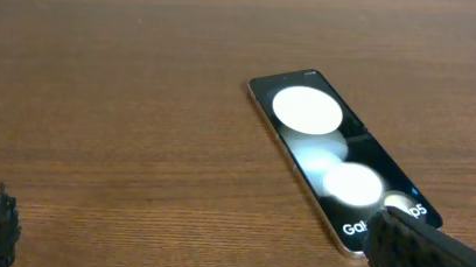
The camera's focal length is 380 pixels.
sideways move to the phone (m): right: 0.11
the phone approach depth from the fingertips (m): 0.14
